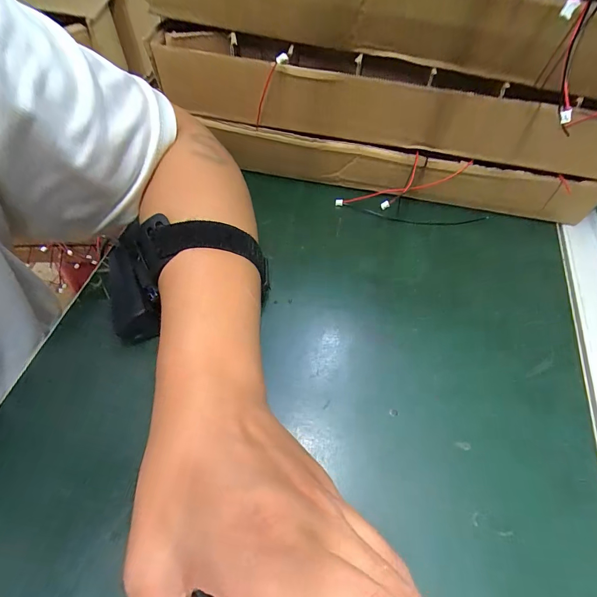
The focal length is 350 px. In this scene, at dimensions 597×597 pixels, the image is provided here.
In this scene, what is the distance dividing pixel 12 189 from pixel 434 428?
0.983 feet

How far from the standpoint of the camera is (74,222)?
0.772ft

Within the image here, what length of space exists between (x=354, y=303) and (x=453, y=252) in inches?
4.47

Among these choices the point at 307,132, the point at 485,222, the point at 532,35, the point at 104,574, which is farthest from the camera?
the point at 485,222

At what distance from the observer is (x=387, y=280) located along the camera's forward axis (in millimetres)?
301

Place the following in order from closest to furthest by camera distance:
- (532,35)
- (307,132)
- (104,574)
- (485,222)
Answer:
(104,574)
(532,35)
(307,132)
(485,222)

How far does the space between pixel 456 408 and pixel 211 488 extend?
0.607 ft

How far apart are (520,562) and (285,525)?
0.563ft

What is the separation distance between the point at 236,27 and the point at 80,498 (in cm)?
32.9

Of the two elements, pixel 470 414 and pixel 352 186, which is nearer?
pixel 470 414

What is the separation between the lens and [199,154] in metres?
0.241

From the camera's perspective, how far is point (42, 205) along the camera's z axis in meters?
0.212

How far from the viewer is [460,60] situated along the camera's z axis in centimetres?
24.6

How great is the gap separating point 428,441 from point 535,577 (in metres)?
0.086

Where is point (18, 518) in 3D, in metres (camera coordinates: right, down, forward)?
(-0.162, 0.128, 0.202)

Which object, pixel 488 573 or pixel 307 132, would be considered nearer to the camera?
pixel 488 573

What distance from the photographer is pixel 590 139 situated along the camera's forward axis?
0.262m

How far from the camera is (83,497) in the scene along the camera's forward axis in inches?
8.21

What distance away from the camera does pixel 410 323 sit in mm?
278

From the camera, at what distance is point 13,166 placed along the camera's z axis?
0.189m

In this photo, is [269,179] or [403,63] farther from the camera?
[269,179]

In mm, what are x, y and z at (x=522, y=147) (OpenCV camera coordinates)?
(179, -121, 277)

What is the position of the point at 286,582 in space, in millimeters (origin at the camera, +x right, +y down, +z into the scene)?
(-4, 86, 105)
